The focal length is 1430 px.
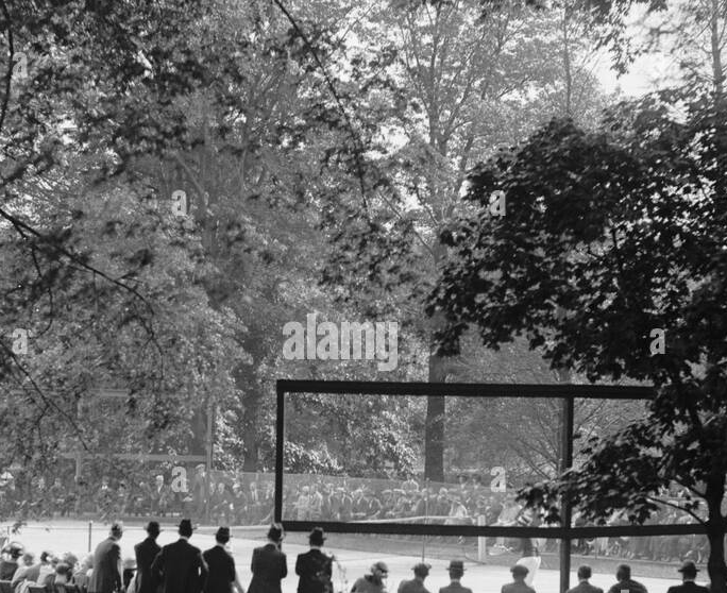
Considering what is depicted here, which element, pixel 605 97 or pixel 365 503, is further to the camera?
pixel 605 97

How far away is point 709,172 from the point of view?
1339 centimetres

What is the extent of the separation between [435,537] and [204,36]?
6268 mm

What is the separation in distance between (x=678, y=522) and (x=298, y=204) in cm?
664

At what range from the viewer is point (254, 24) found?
17.4 meters

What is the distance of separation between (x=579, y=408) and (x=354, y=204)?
12.2 ft

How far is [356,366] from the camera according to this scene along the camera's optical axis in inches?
1244

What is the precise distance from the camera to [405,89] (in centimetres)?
1666

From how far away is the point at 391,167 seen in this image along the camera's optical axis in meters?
16.2

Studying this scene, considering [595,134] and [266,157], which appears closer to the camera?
[595,134]

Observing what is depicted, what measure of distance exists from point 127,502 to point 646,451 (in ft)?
24.6

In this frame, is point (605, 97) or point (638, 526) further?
point (605, 97)

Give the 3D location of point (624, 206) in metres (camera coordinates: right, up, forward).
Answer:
(2.43, 0.83, 13.44)

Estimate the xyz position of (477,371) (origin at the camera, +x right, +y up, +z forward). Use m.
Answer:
(2.79, -1.83, 34.82)

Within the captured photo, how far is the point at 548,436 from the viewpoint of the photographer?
16.8 meters

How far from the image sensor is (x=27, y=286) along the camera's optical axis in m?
14.9

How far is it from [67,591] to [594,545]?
278 inches

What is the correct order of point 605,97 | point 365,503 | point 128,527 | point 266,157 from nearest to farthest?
point 365,503
point 266,157
point 128,527
point 605,97

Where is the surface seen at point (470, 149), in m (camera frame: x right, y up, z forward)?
(2.78, 3.81, 37.52)

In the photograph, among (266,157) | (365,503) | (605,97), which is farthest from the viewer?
(605,97)

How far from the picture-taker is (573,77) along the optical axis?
122 feet

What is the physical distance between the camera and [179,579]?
16.0m

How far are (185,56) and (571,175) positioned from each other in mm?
4487
